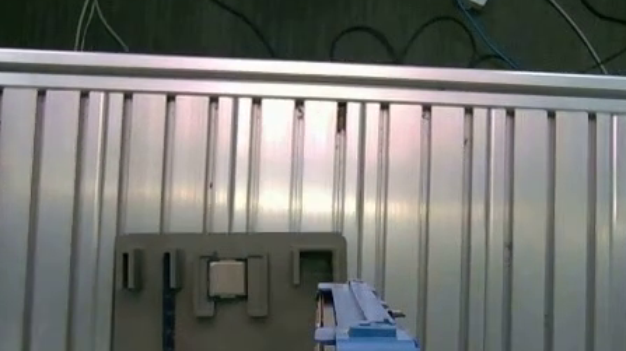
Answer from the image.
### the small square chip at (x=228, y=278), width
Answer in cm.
3.2 cm.

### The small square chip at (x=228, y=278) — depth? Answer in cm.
49.3 cm.

